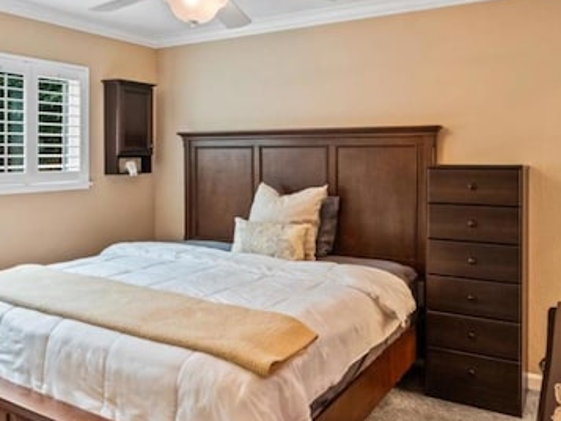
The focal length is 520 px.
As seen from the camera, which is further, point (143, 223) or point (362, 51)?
point (143, 223)

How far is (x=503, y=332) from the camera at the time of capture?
3.04m

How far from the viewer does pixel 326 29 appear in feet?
12.7

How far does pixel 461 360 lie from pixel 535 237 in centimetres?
89

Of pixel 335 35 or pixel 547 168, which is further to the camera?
pixel 335 35

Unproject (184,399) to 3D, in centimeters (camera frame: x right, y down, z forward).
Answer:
(-33, 65, 184)

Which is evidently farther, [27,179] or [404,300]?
[27,179]

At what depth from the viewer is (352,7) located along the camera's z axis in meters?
3.67

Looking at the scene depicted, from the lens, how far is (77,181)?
410 centimetres

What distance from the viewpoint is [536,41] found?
3.20 metres

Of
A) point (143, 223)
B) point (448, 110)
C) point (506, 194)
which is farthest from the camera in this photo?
point (143, 223)

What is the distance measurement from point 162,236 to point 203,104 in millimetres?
1299

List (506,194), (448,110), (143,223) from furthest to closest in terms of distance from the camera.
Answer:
(143,223) > (448,110) > (506,194)

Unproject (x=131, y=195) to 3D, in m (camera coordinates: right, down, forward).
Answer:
(-1.35, -0.14, 4.63)

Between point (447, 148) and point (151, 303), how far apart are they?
224 centimetres

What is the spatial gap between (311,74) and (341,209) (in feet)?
3.55

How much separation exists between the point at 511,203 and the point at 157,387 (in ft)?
7.04

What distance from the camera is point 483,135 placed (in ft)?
11.2

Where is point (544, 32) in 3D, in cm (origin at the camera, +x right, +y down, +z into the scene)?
(163, -111, 318)

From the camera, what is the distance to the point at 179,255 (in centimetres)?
351

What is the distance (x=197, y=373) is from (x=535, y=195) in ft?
8.05

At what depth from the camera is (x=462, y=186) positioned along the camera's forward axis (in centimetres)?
308

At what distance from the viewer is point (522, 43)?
3245mm
